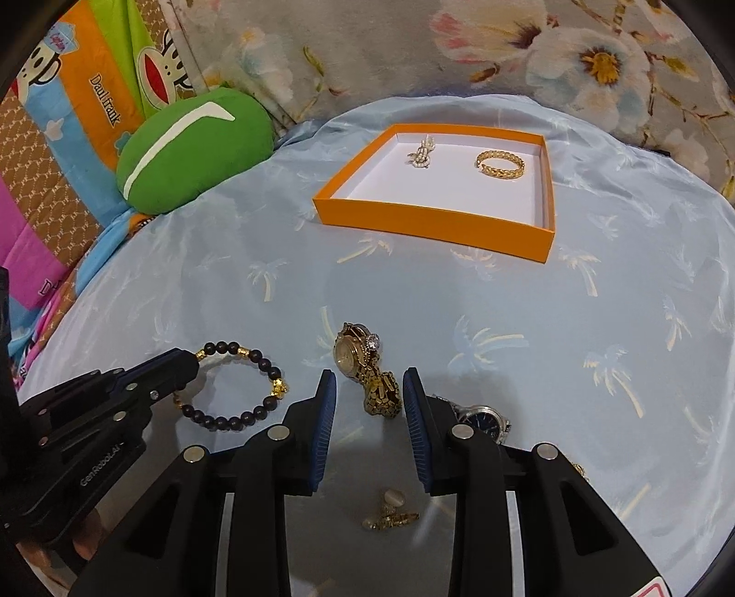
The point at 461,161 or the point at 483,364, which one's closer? the point at 483,364
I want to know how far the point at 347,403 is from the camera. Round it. around 14 centimeters
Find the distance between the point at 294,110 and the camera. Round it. around 46 centimeters
